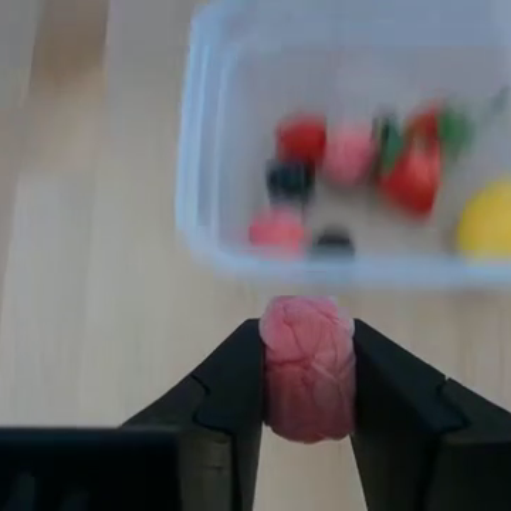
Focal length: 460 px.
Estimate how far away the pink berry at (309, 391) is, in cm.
9.2
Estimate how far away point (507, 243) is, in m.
0.196
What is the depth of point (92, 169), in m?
0.264
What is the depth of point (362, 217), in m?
0.240
